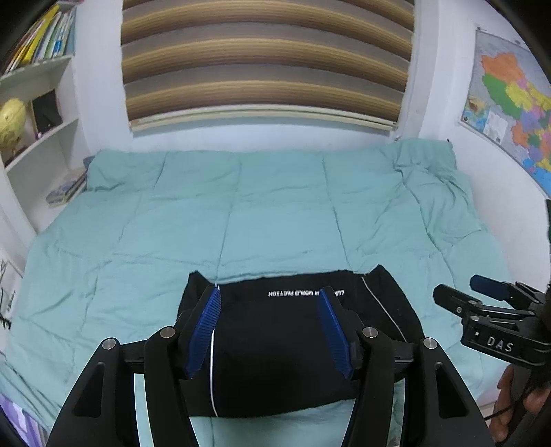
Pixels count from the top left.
(1) What distance separates the surface at [364, 93] from the teal quilt seen at [241, 213], in inches?
Solution: Approx. 32.7 inches.
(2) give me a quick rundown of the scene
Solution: A dark garment is laid out on a bed with a pale teal cover, and black gripper fingers reach in from the bottom of the frame. Behind the bed is a window with a banded brown blind, with shelves of books on the left and a colourful map on the right wall.
(3) In terms of distance to the camera, which is greater: the striped blind seen at [265, 62] or the black garment seen at [275, 340]?
Solution: The striped blind.
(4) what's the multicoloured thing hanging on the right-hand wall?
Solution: It looks like a map with regions in different colours.
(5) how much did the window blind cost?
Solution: I can't tell the blind's price from a photo.
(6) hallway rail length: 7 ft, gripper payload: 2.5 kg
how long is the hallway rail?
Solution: 7 ft
